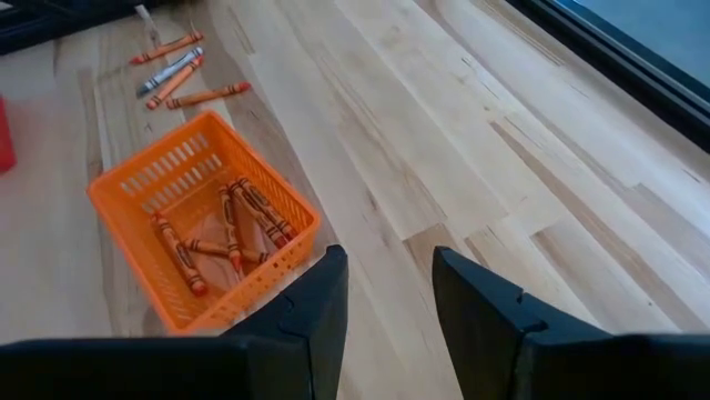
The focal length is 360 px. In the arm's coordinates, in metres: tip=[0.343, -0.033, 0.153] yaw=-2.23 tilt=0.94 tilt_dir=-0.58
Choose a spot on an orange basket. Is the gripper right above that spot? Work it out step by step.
Orange basket: at (169, 179)
Spot straight below the gripper: (401, 357)
Gap right in the image ≈ -0.189 m
Gap up in the image ≈ 0.137 m
Image right, in the arm's axes = (cos(yaw), sin(yaw)) = (cos(-2.23), sin(-2.23)) = (-0.612, -0.790)
Image up, in the arm's axes = (-sin(yaw), cos(yaw)) = (0.790, -0.612)
Move = gap right × image right + gap up × image up = -0.189 × (-0.612, -0.790) + 0.137 × (0.790, -0.612) = (0.224, 0.065) m
Goal = tip + move = (0.343, -0.033) + (0.224, 0.065) = (0.567, 0.032) m
Distance to move = √(0.224² + 0.065²) = 0.233 m
Lined up (within 0.02 m)? 0.233 ≥ 0.02, so no
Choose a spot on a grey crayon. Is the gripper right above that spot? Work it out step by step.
Grey crayon: at (163, 76)
Spot straight below the gripper: (401, 357)
Gap right in the image ≈ -0.255 m
Gap up in the image ≈ 0.298 m
Image right, in the arm's axes = (cos(yaw), sin(yaw)) = (cos(-2.23), sin(-2.23)) = (-0.612, -0.790)
Image up, in the arm's axes = (-sin(yaw), cos(yaw)) = (0.790, -0.612)
Move = gap right × image right + gap up × image up = -0.255 × (-0.612, -0.790) + 0.298 × (0.790, -0.612) = (0.391, 0.019) m
Goal = tip + move = (0.343, -0.033) + (0.391, 0.019) = (0.734, -0.014) m
Distance to move = √(0.391² + 0.019²) = 0.391 m
Lined up (within 0.02 m)? 0.391 ≥ 0.02, so no
